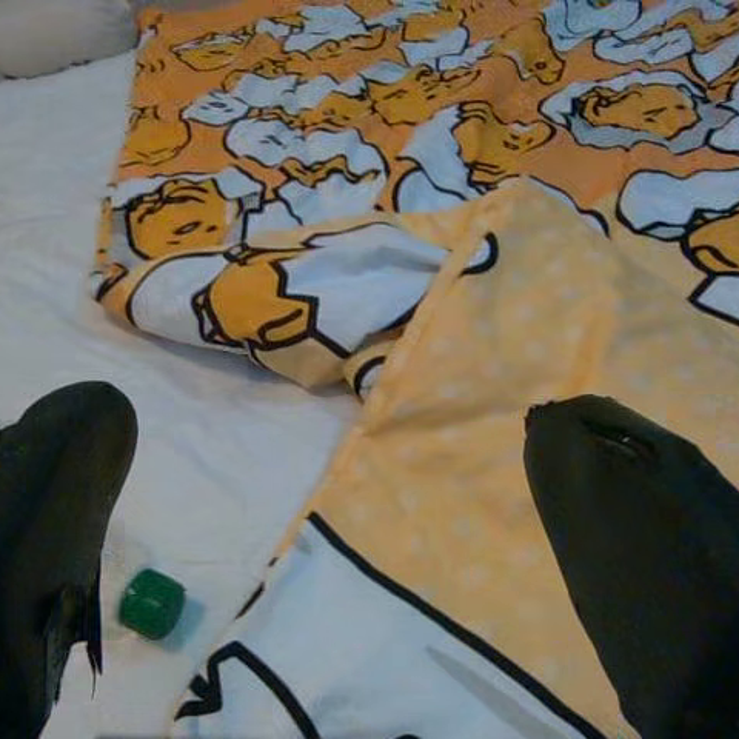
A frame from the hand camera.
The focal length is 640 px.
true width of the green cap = 3 centimeters
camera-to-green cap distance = 29 centimeters
